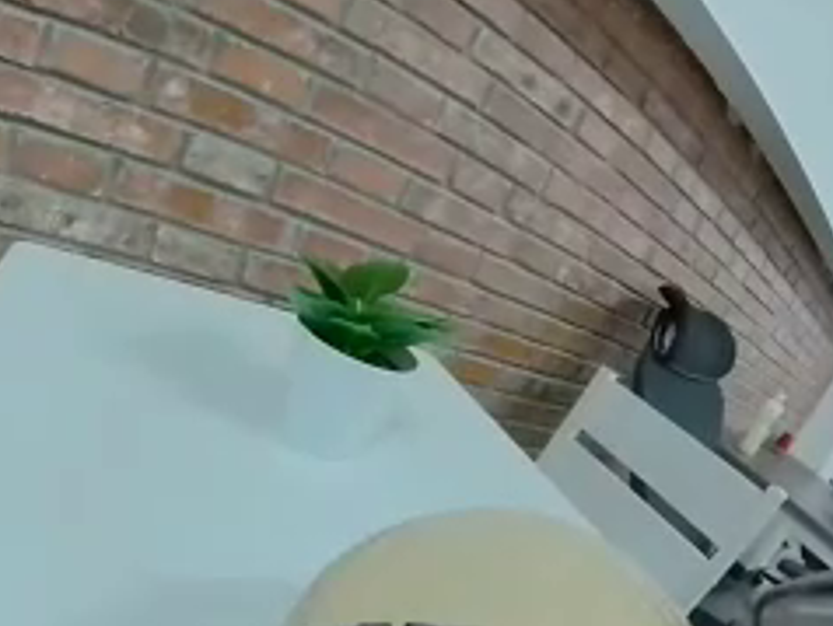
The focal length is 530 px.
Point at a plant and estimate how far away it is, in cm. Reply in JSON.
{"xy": [362, 316], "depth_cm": 39.6}
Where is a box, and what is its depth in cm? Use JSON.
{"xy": [544, 575], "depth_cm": 22.1}
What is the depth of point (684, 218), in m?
1.05
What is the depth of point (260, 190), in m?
0.64
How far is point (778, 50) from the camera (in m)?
0.74
